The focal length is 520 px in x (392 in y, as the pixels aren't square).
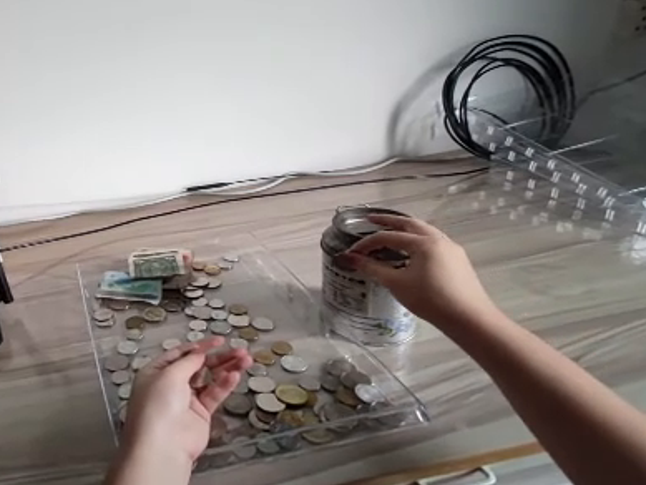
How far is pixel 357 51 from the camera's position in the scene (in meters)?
1.241

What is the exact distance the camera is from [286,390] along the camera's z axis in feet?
1.753

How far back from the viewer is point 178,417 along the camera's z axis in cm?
40.5

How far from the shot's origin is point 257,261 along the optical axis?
73.1 centimetres

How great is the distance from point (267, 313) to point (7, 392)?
297mm

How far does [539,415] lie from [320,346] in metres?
0.212

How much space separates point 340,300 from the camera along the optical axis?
23.15 inches

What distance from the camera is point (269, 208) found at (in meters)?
0.904

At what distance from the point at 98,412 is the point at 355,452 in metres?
0.216

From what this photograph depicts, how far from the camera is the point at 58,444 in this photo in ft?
1.473

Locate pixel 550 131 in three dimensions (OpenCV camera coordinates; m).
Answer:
(0.407, -0.290, 1.170)

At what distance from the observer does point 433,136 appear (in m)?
1.125

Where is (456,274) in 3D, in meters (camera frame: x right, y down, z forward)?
(0.093, 0.027, 0.474)

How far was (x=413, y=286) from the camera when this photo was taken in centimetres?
47.1

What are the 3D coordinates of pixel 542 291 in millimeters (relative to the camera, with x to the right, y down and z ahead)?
(225, 63, 738)
